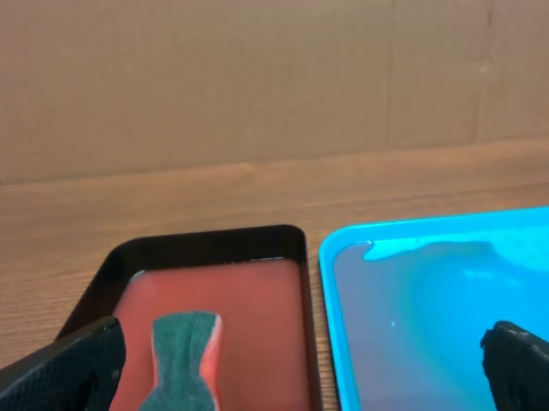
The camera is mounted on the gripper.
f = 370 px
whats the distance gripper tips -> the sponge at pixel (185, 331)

approx. 8.2 in

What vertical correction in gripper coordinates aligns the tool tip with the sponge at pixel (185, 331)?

down: 5.2 in

